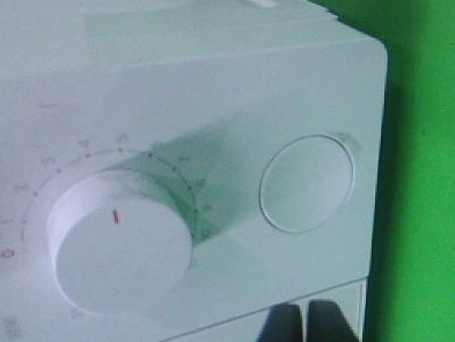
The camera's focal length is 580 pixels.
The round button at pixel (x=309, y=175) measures 0.034m across.
